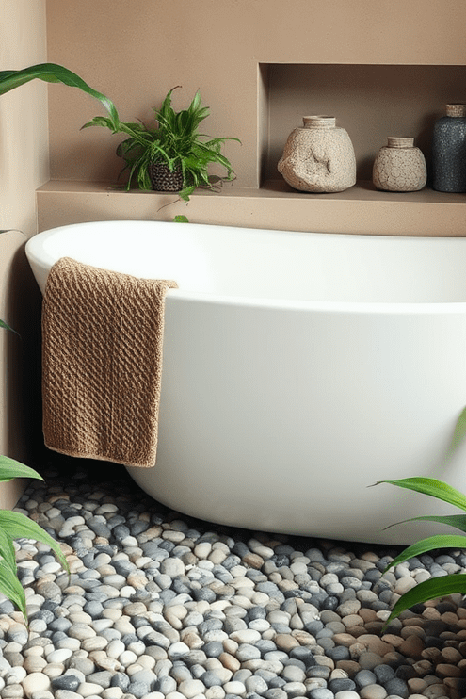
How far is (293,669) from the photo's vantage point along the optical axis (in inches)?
91.0

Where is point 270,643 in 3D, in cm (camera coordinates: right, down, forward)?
(7, 58, 240)

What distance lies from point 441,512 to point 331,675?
501 mm

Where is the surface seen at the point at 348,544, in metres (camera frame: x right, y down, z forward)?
(0.27, 0.45, 2.80)

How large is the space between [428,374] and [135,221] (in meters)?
1.07

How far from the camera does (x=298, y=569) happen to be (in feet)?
8.78

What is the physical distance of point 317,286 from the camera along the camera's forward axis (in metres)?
3.20

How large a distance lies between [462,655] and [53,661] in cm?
79

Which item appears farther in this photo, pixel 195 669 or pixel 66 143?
pixel 66 143

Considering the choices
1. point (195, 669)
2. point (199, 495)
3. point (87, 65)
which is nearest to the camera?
point (195, 669)

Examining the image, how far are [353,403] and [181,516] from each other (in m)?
0.65

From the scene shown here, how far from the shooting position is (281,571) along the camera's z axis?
8.80ft

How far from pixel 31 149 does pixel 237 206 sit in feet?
1.91

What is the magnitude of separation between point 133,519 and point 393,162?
121 cm

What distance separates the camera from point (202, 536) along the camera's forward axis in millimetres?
2848

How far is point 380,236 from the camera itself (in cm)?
314

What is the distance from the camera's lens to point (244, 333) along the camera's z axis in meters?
2.51

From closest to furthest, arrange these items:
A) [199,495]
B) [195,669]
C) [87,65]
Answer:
[195,669], [199,495], [87,65]

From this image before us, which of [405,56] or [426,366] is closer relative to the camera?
[426,366]

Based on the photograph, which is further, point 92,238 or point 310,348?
point 92,238

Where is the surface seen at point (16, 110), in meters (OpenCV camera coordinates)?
(-0.56, -0.61, 2.99)

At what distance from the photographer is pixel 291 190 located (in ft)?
11.0

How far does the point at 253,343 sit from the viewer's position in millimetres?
2513
